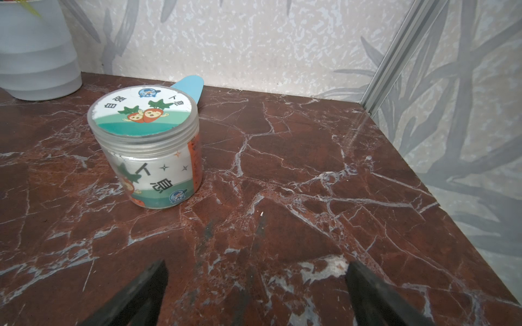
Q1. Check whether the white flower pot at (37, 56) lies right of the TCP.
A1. no

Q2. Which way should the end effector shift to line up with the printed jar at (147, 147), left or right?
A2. left

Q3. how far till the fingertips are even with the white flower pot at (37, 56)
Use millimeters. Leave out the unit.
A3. 224

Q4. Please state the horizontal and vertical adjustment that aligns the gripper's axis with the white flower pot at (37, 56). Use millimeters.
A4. left: 289; up: 98

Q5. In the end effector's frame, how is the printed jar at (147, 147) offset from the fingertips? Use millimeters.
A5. left: 78; up: 37; forward: 67

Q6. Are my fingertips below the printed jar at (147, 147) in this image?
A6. yes

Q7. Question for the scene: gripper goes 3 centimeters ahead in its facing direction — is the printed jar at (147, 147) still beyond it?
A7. yes

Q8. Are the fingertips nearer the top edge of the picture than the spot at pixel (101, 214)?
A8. no

